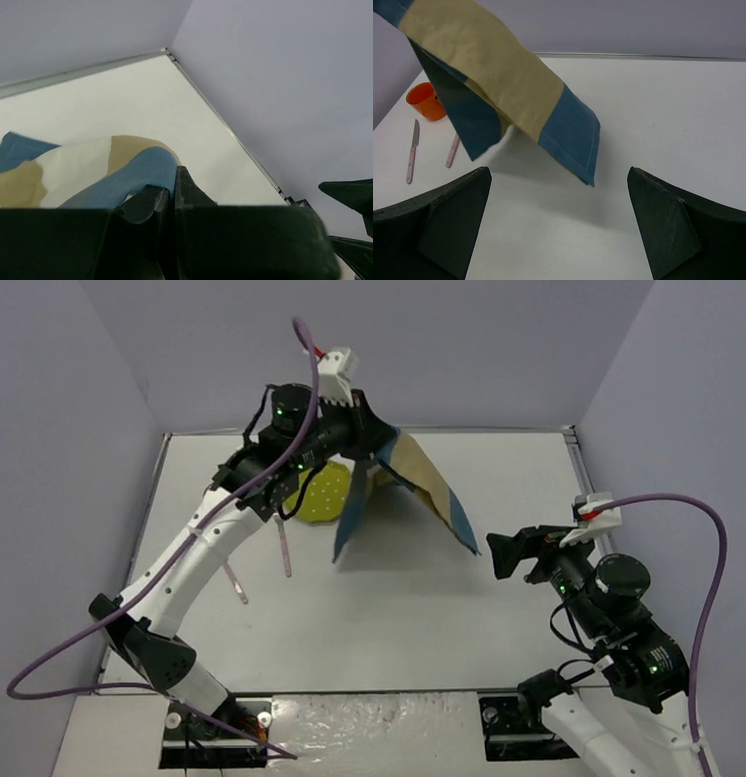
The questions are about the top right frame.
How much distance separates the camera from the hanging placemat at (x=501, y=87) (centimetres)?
27.1
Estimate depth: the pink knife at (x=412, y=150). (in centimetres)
65.2
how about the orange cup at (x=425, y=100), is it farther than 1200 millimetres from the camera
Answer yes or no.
no
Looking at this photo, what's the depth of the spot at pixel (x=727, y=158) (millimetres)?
456
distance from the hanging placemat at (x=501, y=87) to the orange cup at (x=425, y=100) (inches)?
18.7
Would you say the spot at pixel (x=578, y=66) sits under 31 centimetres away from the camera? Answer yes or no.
no
